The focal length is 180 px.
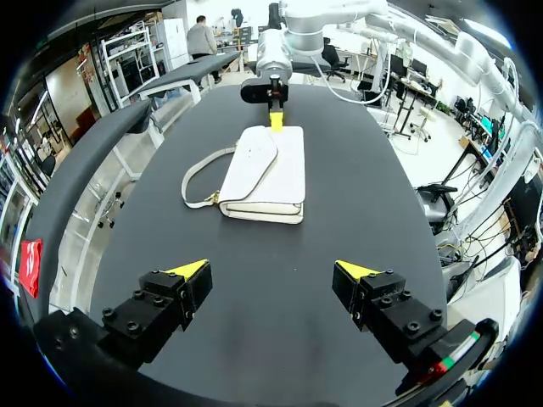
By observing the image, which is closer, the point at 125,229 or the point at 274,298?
the point at 274,298

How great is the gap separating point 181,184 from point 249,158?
0.172m

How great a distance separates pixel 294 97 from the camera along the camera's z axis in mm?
620

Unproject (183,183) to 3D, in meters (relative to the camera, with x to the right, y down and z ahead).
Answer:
(-0.185, -0.039, 0.346)

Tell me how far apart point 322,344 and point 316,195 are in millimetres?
258

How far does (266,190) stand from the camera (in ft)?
0.870

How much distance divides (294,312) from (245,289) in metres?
0.078

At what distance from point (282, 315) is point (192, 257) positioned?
0.547ft

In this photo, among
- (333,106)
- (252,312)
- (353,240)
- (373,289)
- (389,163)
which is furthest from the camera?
(333,106)

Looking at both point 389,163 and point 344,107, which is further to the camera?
point 344,107

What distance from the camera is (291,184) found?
0.877ft

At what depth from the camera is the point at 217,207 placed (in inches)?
12.66

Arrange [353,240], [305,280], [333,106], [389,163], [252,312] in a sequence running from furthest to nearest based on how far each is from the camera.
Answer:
[333,106] > [389,163] > [353,240] > [305,280] > [252,312]

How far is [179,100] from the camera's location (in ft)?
9.010

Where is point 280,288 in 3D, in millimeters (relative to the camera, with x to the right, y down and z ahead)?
(13, 124, 236)

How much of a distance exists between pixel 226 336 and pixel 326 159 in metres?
0.394

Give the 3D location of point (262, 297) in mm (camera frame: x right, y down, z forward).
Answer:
(-12, 135, 229)

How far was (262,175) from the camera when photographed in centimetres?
27.8

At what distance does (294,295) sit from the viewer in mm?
229

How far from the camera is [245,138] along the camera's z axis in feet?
1.157

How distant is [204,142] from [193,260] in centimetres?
32.5

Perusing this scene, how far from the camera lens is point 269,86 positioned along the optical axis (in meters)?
0.353

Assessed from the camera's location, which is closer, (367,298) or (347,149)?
(367,298)
